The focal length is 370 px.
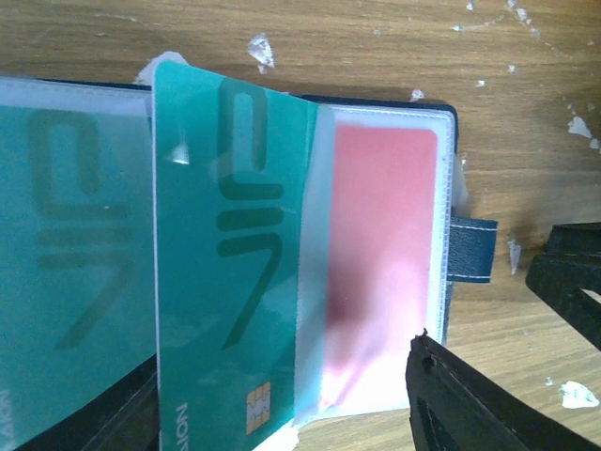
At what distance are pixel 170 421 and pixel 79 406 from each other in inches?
1.50

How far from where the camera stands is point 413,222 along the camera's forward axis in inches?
4.35

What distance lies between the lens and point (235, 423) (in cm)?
8.8

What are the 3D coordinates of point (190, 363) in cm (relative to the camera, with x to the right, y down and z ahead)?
(-2.2, 2.7, 7.5)

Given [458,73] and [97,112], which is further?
[458,73]

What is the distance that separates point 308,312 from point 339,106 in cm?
5.8

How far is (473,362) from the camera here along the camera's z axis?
5.88 inches

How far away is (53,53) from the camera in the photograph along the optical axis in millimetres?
90

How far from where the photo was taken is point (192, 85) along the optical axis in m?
0.067

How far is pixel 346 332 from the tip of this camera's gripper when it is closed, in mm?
21

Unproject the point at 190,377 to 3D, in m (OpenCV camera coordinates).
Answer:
(-0.022, 0.030, 0.076)

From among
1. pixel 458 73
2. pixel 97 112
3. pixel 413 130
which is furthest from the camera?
pixel 458 73

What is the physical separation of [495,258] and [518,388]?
6.3cm

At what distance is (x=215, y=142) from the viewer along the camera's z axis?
7.2cm

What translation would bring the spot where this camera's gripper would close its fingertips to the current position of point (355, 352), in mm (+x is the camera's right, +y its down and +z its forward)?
(17, 4, 18)

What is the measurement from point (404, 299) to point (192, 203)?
0.074 meters

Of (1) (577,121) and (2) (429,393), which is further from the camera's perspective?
(1) (577,121)

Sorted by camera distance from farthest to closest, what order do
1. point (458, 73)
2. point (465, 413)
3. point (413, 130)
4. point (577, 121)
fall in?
1. point (577, 121)
2. point (458, 73)
3. point (413, 130)
4. point (465, 413)

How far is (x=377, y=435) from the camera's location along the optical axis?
139mm

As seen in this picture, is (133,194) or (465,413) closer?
(465,413)

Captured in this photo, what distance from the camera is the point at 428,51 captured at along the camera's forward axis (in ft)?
0.403

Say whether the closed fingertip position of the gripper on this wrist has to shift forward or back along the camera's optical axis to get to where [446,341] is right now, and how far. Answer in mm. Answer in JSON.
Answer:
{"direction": "forward", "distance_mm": 48}

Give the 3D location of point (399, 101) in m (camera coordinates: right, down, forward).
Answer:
(0.032, -0.041, 0.117)

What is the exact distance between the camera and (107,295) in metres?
0.092

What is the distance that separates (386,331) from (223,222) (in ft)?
0.217

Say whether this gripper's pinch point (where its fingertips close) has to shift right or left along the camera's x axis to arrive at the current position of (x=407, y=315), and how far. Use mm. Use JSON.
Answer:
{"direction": "right", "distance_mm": 33}

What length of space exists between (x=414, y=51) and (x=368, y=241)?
2.62 inches
